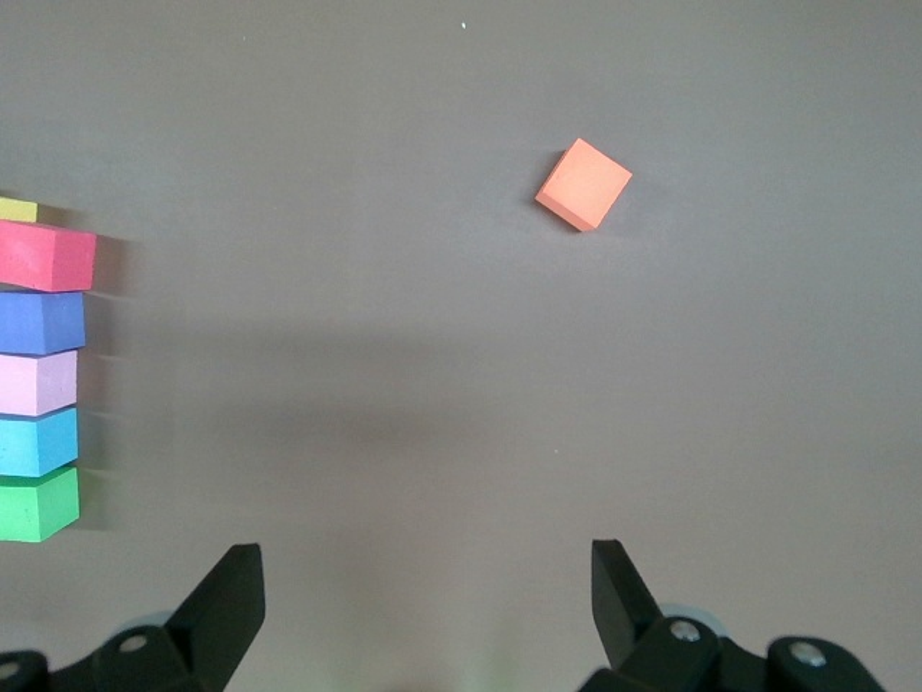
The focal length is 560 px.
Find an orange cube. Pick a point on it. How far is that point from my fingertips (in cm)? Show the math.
Where the fingertips would meet: pixel (427, 551), depth ≈ 16.4 cm
Orange cube: pixel (587, 180), depth ≈ 51.7 cm
Ahead = object depth − fingertip depth = 51.7 − 16.4 = 35.3 cm
Right of the fingertips ≈ 12.5 cm
Down from the fingertips ≈ -21.5 cm
Straight-line distance = √(ahead² + right² + down²) = √(35.3² + 12.5² + (-21.5)²) = 43.2 cm
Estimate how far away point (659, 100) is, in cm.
56.1
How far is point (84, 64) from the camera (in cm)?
56.3
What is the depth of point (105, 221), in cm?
58.7
